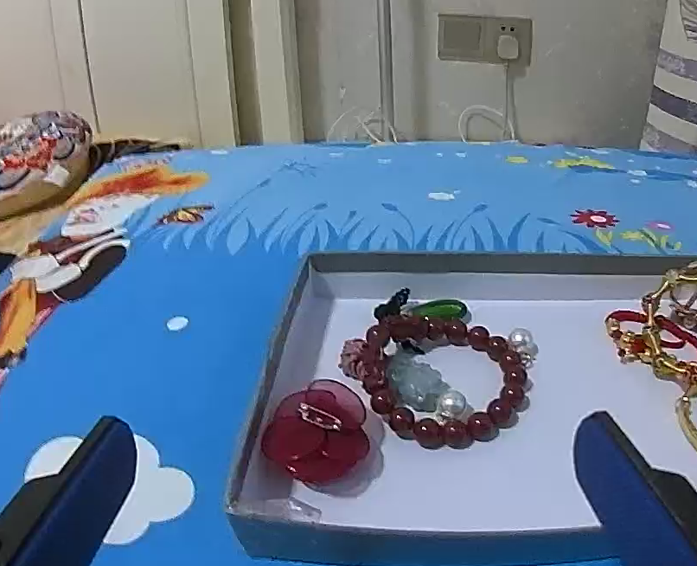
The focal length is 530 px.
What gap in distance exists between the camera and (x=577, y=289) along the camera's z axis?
0.958 ft

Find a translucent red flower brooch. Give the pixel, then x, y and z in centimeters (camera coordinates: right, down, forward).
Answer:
(317, 432), at (-1.2, 5.8, 20.3)

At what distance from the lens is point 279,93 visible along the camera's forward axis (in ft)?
3.073

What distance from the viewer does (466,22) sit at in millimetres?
875

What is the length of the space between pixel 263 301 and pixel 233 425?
10.0 centimetres

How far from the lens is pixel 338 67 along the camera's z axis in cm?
95.1

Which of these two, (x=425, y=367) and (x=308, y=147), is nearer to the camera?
(x=425, y=367)

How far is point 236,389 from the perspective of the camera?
261mm

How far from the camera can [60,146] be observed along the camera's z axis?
724 millimetres

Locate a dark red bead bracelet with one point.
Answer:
(448, 380)

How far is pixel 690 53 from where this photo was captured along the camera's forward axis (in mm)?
601

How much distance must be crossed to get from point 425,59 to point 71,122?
644 millimetres

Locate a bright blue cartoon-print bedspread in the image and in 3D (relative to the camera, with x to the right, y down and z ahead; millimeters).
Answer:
(200, 292), at (-95, 7, 332)

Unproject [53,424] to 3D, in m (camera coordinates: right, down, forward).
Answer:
(-0.152, 0.073, 0.238)

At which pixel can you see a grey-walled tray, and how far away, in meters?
(270, 419), 0.215 meters

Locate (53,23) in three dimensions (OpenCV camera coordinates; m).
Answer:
(-0.623, -0.539, 0.901)

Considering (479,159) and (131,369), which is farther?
(479,159)

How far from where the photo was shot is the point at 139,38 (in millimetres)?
911

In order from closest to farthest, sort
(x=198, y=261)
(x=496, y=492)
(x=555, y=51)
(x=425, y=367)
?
(x=496, y=492) → (x=425, y=367) → (x=198, y=261) → (x=555, y=51)

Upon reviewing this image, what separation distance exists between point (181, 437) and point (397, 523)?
108 mm

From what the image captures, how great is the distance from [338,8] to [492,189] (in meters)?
0.634
